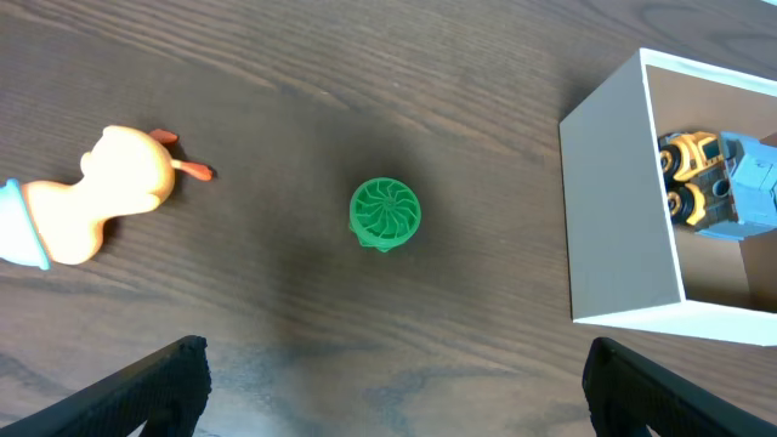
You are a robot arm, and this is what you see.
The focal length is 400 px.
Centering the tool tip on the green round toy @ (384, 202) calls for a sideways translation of 0.005 metres left.
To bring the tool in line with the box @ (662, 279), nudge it right.
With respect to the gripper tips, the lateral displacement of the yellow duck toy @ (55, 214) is 0.194 metres left.
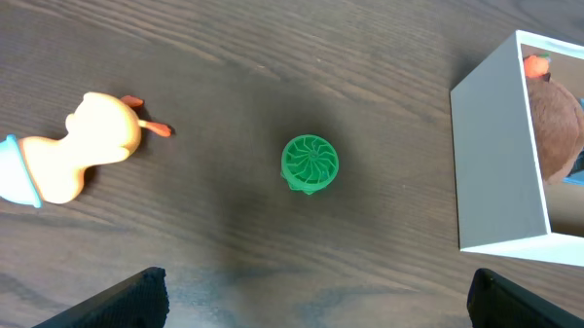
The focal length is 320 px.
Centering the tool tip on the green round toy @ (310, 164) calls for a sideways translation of 0.003 metres left.
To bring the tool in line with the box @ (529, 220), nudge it right.
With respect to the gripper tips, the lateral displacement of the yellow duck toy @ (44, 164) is 0.193 metres left.
